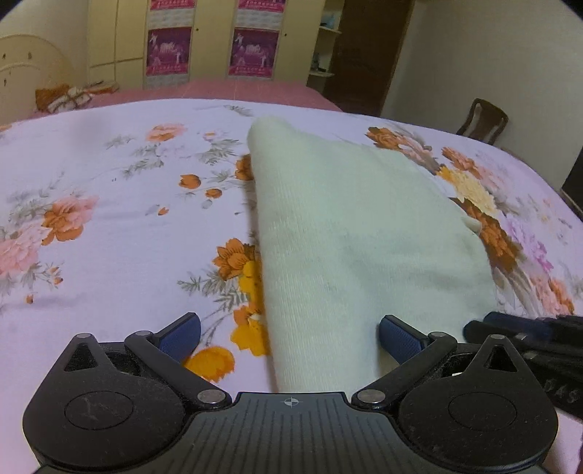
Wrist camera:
the point at x=335, y=77 camera range (metres)	2.7
the point at x=410, y=59 distance from viewpoint (metres)	2.6
the point at x=491, y=68 camera range (metres)	1.6
the point at x=403, y=74 depth (metres)	2.8
farther of the point at x=422, y=116 and the point at x=391, y=389	point at x=422, y=116
est. distance the point at x=410, y=59 to the point at x=335, y=77 (metres)	1.1
the point at x=413, y=366 ↔ the point at x=403, y=74 distance (metres)	3.8
